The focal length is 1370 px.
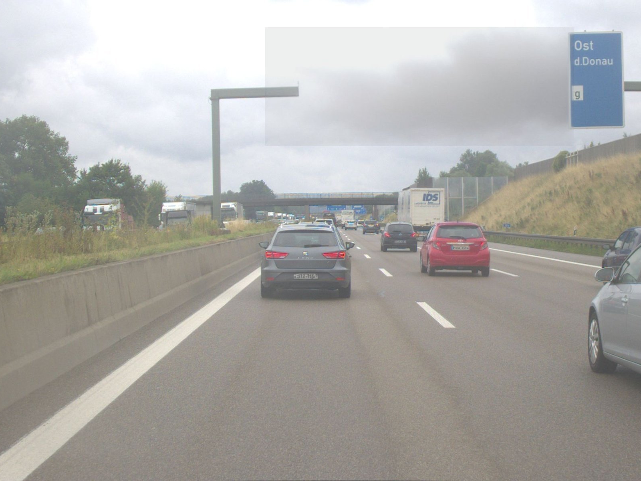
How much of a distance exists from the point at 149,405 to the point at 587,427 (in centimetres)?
360

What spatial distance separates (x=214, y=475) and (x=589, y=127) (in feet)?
178

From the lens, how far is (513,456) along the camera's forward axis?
8.92 metres

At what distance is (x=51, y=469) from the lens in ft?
27.6

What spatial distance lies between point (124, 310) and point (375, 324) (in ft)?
14.6

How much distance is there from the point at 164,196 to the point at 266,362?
2158cm

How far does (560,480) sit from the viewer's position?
818cm

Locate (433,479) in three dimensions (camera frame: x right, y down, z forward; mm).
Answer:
(679, 1431, 8273)

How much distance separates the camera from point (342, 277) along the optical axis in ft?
79.7

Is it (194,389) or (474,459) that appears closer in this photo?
(474,459)

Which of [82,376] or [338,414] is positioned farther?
[82,376]

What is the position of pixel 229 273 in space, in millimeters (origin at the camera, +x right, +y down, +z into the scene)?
(-2133, 763, 32229)

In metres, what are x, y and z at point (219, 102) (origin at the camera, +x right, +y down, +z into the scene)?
(-4.46, -6.04, 60.48)

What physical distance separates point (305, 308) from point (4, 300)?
498 inches

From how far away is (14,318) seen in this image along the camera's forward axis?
448 inches

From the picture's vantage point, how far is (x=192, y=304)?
2372 centimetres

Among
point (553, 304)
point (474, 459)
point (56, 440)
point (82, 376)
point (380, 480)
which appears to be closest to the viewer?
point (380, 480)

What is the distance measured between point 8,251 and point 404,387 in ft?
27.6

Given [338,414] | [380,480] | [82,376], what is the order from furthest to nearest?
[82,376], [338,414], [380,480]

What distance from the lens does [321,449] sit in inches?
365

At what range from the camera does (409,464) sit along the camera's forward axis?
8.58m

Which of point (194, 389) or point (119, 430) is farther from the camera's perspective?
point (194, 389)

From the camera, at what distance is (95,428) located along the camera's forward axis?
10038 millimetres
